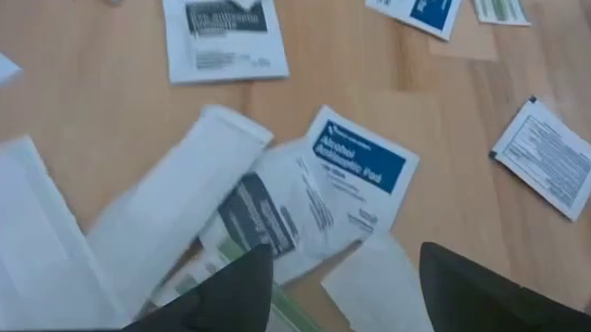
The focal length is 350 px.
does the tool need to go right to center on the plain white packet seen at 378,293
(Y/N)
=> Y
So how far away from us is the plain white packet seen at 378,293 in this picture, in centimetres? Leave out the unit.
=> 13.5
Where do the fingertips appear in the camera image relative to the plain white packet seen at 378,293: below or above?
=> above
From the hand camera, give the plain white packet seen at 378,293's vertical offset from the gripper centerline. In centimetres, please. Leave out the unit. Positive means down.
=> 2.6
